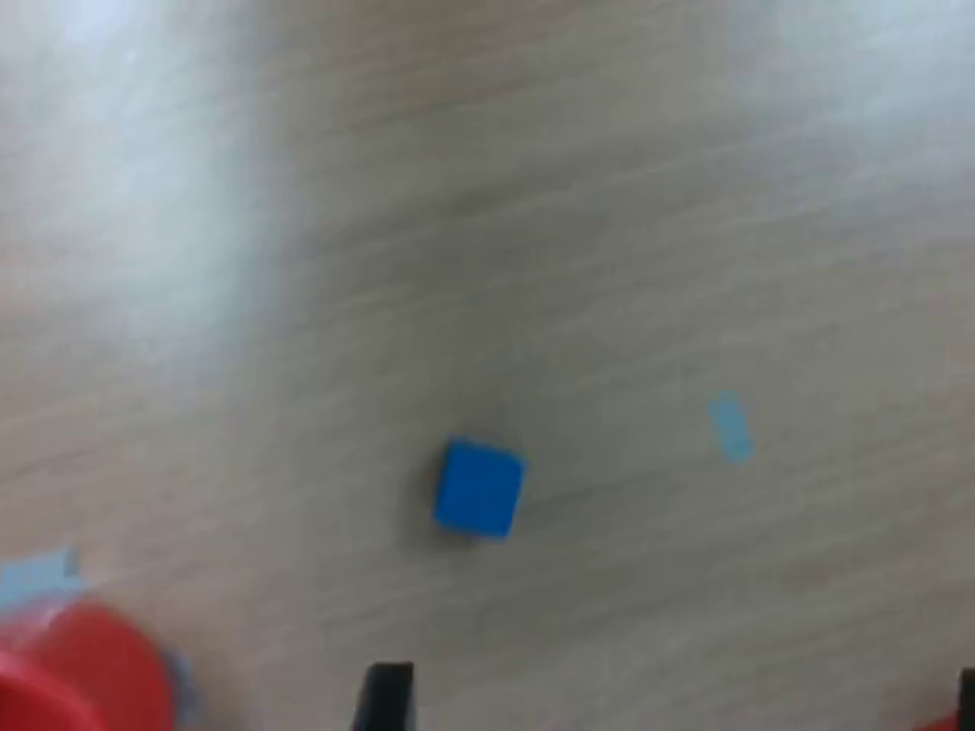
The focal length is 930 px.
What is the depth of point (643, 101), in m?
0.333
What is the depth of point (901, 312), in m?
0.344
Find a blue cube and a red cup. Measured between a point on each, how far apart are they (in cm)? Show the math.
Blue cube: at (482, 475), depth ≈ 31.0 cm
Red cup: at (79, 670), depth ≈ 27.0 cm
Offset in the image plane ≈ 12.6 cm
Depth offset = 31.0 - 27.0 = 4.0 cm
Distance = sqrt(offset in the image plane^2 + depth offset^2) = sqrt(12.6^2 + 4.0^2) = 13.2 cm
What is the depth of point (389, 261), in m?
0.330
